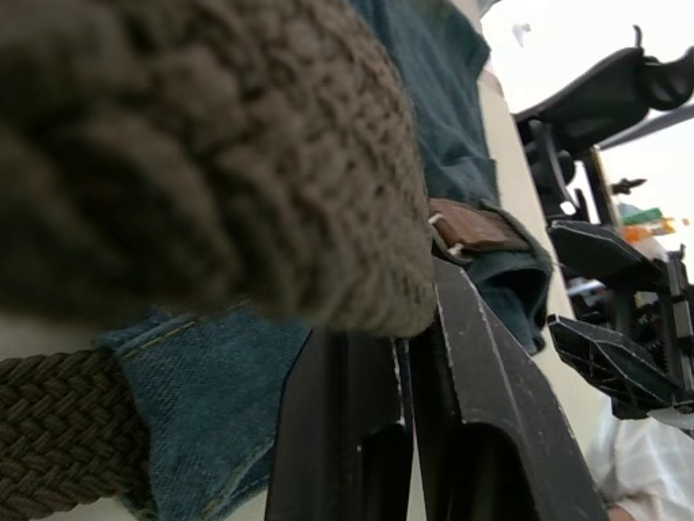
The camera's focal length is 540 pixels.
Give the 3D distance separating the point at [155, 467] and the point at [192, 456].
0.4 inches
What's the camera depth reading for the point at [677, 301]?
10.5 inches
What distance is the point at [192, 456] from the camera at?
5.8 inches
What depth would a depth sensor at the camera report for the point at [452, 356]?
2.6 inches
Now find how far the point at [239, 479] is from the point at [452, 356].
4.5 inches
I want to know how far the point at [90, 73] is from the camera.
1.6 inches
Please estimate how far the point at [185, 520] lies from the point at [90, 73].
5.2 inches
